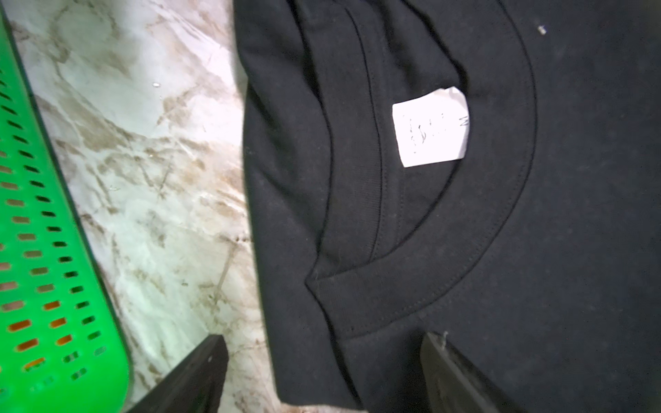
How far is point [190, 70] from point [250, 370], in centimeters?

15.7 centimeters.

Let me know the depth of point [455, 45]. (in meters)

0.100 meters.

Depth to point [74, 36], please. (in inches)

5.3 inches.

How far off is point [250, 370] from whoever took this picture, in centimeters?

12.3 centimeters.

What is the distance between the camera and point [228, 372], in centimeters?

12.4 centimeters.

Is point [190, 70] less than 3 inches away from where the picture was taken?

No.

